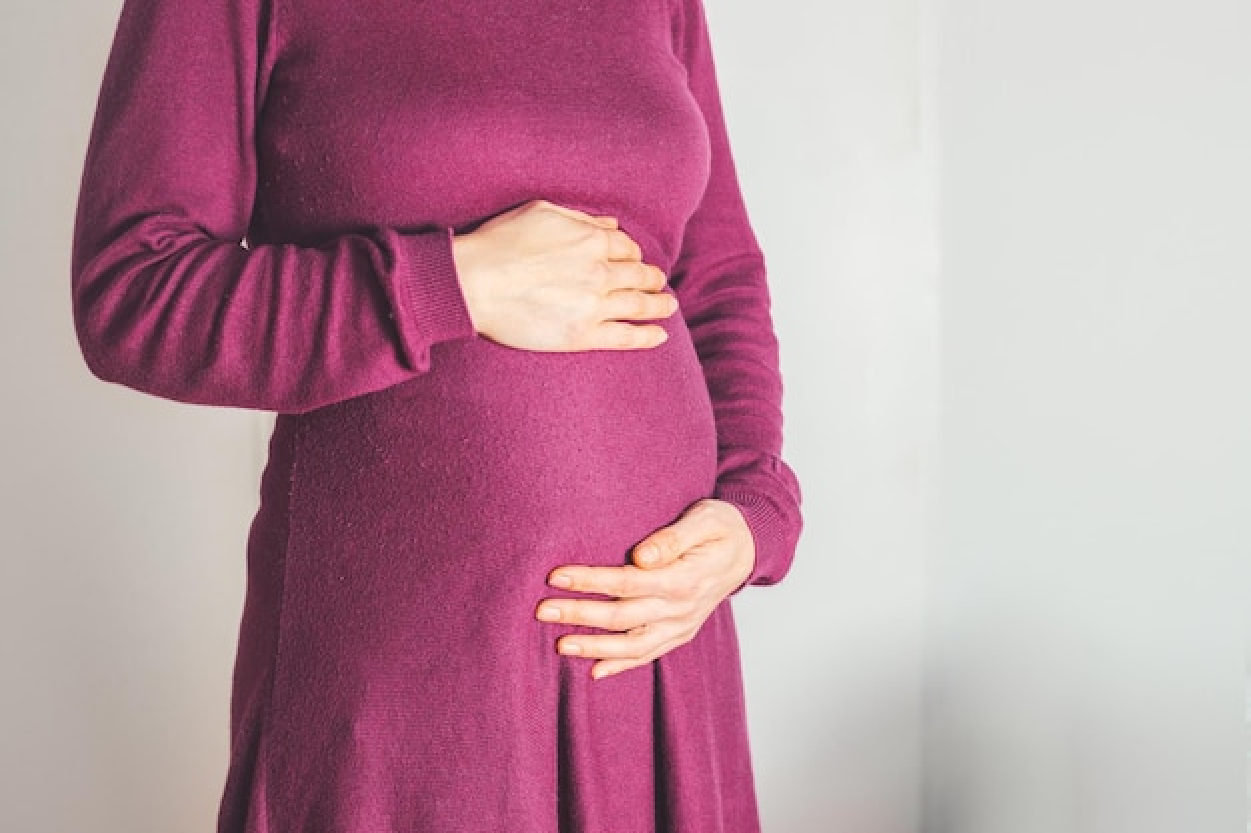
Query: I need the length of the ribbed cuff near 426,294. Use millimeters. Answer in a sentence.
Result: The estimated length of the ribbed cuff near 426,294 is 90 millimeters.
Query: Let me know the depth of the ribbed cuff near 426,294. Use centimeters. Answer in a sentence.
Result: The distance from the camera to the ribbed cuff near 426,294 is 130.2 centimeters.
